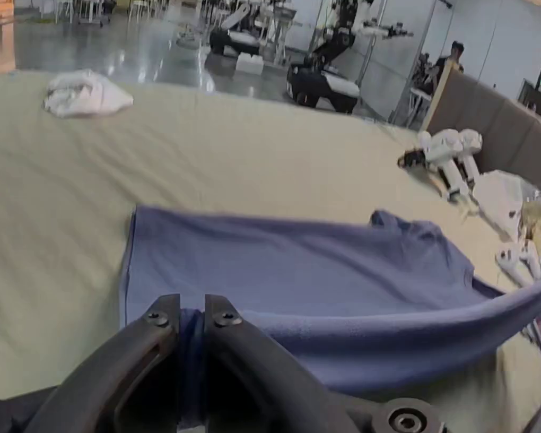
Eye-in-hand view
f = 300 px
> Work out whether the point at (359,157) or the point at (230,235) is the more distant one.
the point at (359,157)
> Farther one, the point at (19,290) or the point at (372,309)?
the point at (372,309)
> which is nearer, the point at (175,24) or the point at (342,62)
the point at (342,62)
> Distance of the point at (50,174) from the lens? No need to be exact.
about 419 mm
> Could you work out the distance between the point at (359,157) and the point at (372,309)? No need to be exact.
about 544 mm
